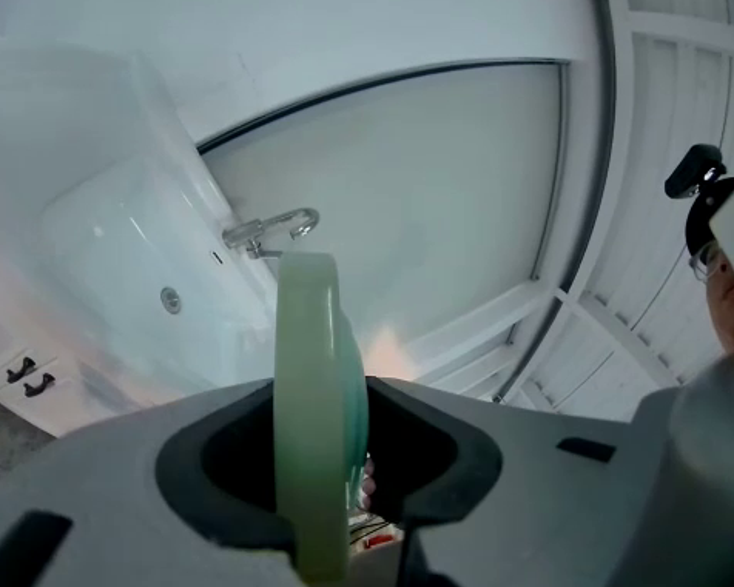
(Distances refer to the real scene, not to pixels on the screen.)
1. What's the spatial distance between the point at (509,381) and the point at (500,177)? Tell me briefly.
3.21 m or so.
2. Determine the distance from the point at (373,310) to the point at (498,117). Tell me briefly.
Straight line: 1.11 m.
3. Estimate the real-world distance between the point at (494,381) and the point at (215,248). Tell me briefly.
The distance is about 3.63 m.
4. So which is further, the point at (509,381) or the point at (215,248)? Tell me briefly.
The point at (509,381) is deeper.
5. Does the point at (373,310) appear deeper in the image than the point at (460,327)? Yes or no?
No.
